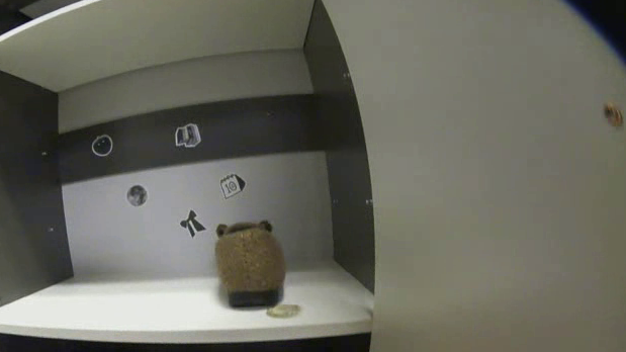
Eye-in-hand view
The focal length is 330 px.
For point <30, 54> versus point <408, 53>, the deeper object is point <30, 54>.
Relative to the camera, point <279, 186> sits at a depth of 22 inches.
The distance of point <279, 186> from point <424, 83> is about 16 inches.
Measured from the camera, the farther of point <392, 342> and point <424, 83> is point <392, 342>.
Point <109, 288> lies at roughly 14 inches from the camera.
From the lens, point <267, 247> is about 12 inches away.
The distance of point <408, 53> from point <30, 54> is about 21 inches.
The Euclidean distance from point <392, 342> to point <109, 288> measures 15 inches.
